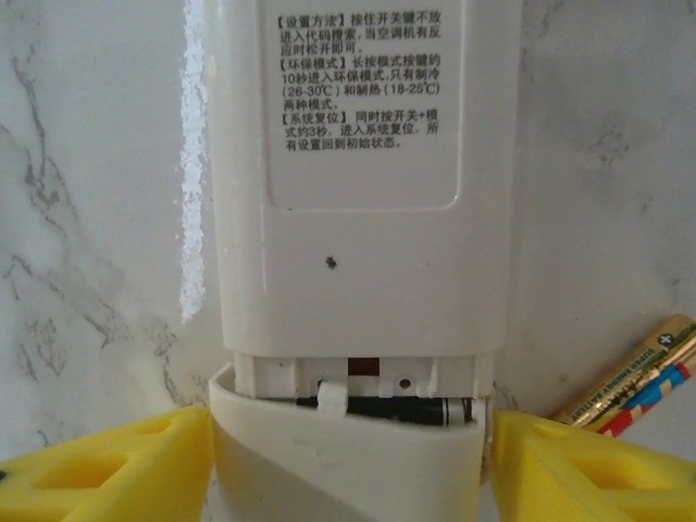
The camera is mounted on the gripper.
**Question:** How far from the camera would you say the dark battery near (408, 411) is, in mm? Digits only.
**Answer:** 81

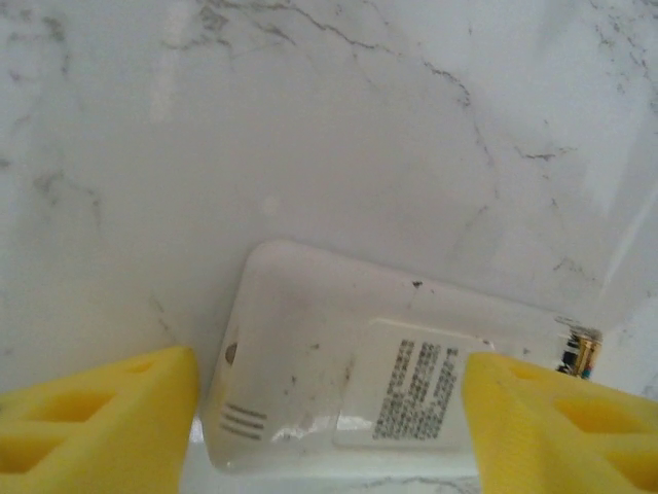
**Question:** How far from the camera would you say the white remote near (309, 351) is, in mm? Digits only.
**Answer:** 87

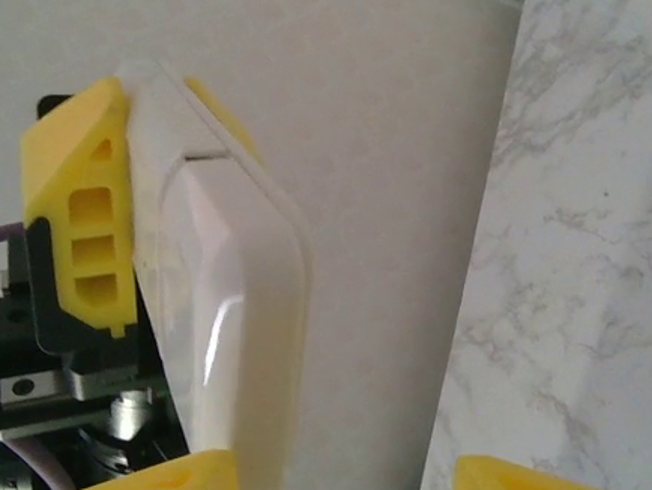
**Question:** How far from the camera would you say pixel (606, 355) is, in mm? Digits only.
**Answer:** 454

